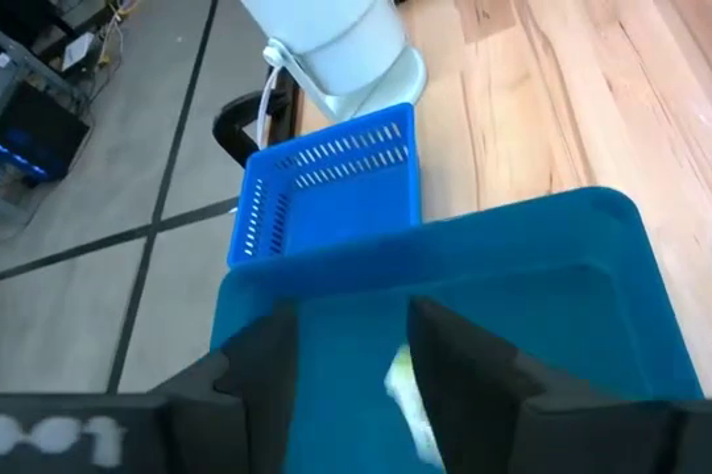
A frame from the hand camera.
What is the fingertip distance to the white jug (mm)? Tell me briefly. 275 mm from the fingertips.
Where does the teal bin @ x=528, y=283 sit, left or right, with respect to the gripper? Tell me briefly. Right, judging by the image.
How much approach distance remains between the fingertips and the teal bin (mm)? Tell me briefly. 144 mm or so.
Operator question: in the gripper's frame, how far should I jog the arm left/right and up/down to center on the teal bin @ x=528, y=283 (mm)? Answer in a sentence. Move the gripper 120 mm to the right and 60 mm down.
